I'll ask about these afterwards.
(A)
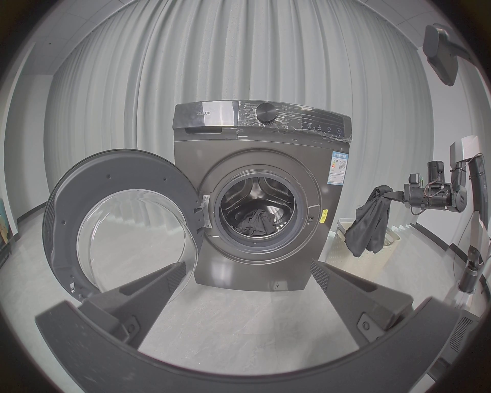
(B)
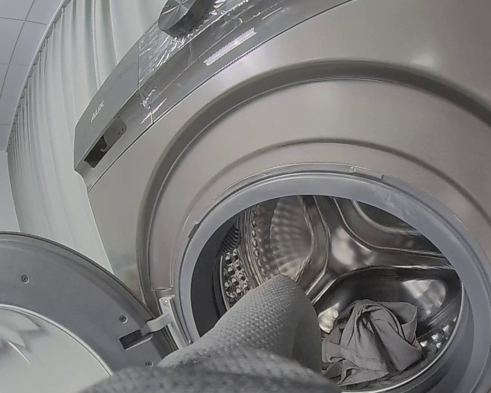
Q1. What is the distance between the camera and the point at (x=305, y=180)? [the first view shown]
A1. 42.2 centimetres

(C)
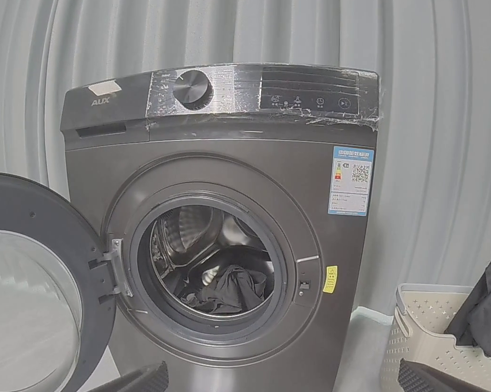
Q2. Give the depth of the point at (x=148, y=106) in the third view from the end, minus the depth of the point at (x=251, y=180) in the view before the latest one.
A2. 58.5 centimetres

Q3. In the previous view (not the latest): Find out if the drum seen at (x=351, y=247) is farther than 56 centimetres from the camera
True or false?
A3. False

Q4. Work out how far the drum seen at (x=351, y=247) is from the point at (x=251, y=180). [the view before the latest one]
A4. 32.8 centimetres

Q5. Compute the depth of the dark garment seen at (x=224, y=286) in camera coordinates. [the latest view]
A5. 63.5 centimetres

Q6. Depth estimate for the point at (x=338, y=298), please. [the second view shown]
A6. 44.7 centimetres

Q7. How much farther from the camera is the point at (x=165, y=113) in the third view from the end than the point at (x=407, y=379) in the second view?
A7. 62.4 centimetres

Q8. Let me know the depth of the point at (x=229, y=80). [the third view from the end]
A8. 74.0 centimetres

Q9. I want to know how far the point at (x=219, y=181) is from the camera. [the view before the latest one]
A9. 21.7 centimetres

